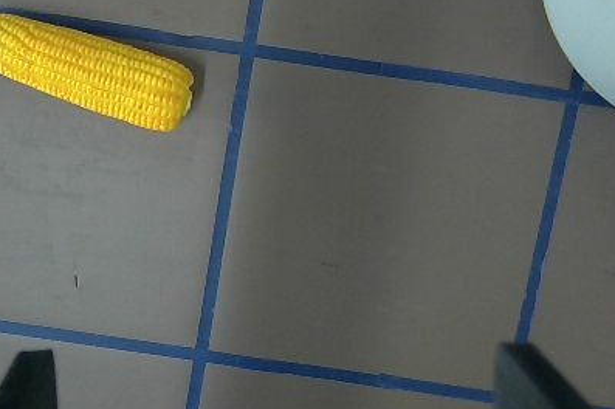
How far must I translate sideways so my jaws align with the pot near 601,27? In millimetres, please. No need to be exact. right: 220
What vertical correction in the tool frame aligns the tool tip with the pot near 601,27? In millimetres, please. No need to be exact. up: 76
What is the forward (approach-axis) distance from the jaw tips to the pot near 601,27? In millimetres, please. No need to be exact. 277
